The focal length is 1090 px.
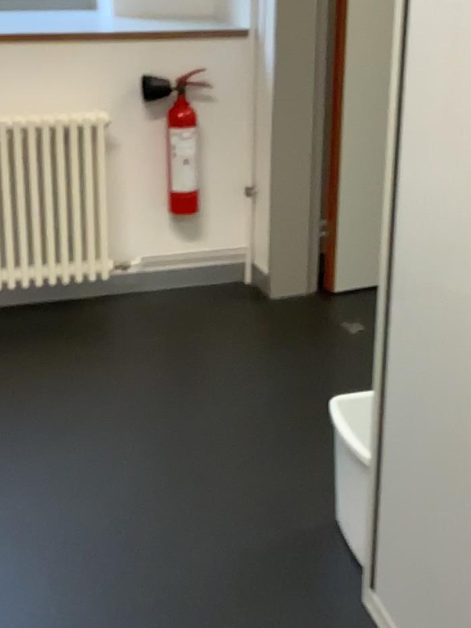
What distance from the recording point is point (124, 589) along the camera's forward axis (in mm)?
2417

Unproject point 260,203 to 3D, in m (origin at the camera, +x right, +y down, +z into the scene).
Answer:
(0.10, -0.41, 4.07)

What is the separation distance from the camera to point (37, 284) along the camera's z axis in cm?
382

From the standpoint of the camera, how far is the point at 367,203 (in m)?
4.11

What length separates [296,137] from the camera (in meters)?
3.88

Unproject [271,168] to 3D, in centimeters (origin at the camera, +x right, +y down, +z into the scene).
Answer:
(13, -53, 397)

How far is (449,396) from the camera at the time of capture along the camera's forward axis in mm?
1830

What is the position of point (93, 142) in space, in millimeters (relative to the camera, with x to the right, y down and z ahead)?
(-483, -583, 3698)

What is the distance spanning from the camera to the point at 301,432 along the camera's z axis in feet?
10.1

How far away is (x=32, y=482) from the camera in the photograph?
2.82 meters

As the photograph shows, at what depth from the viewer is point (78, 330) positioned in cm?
373

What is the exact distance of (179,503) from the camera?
2736 mm
